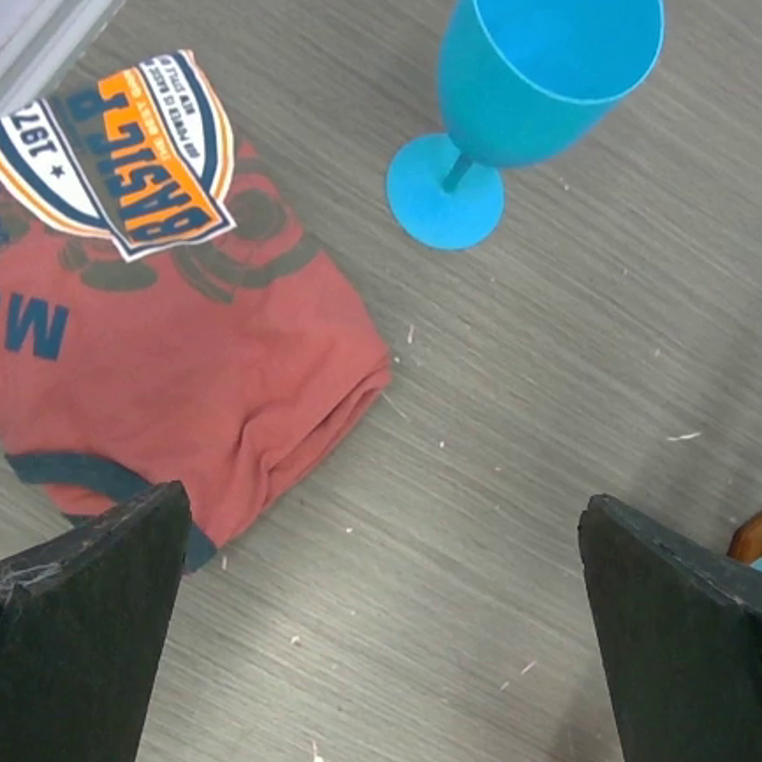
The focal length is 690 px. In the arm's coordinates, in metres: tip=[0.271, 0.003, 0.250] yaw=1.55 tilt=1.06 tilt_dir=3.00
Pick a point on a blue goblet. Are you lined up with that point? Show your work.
Blue goblet: at (578, 62)
Spot straight below the gripper: (296, 524)
Error right in the image ~ 0.113 m
Error up in the image ~ 0.211 m
Image right, in the arm's axes = (cos(yaw), sin(yaw)) = (cos(1.55), sin(1.55)) = (0.021, 1.000)
Image up, in the arm's axes = (-sin(yaw), cos(yaw)) = (-1.000, 0.021)
Move = error right * image right + error up * image up = 0.113 * (0.021, 1.000) + 0.211 * (-1.000, 0.021) = (-0.209, 0.117) m
Goal = tip + move = (0.271, 0.003) + (-0.209, 0.117) = (0.062, 0.120) m
Distance to move = sqrt((-0.209)**2 + 0.117**2) = 0.240 m
Lined up (within 0.02 m)? 0.240 >= 0.02, so no
